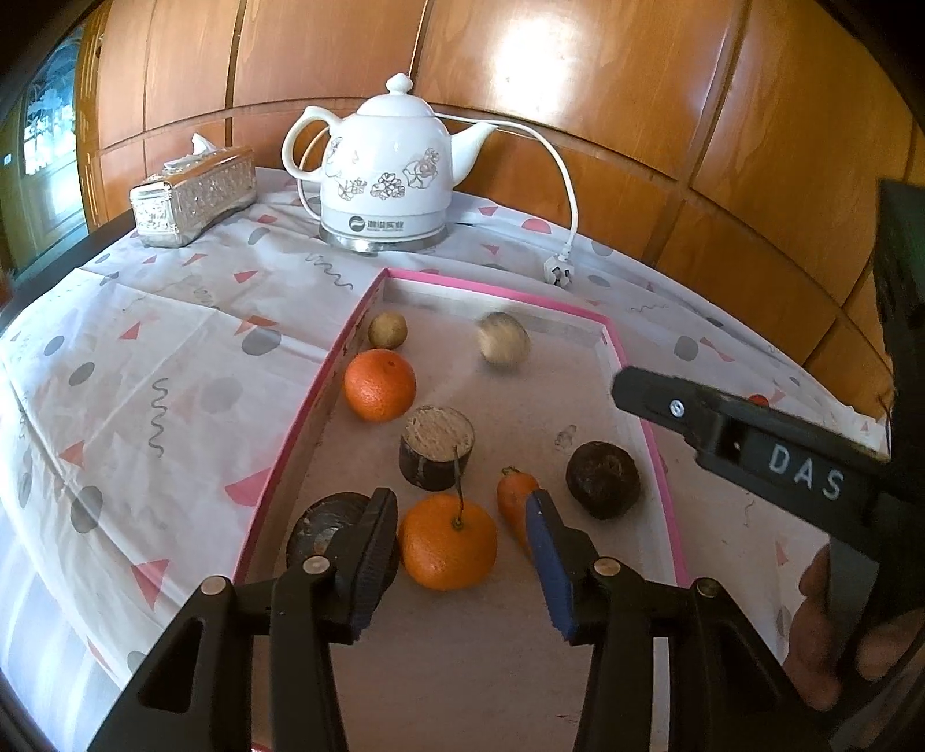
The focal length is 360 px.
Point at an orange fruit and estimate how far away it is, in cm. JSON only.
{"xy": [380, 387], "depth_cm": 17.1}
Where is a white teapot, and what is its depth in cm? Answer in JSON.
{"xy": [390, 170], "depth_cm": 28.0}
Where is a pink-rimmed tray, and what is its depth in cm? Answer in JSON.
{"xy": [467, 669], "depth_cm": 11.6}
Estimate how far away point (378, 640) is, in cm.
11.8
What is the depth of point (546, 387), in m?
0.239
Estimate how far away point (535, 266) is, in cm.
37.9
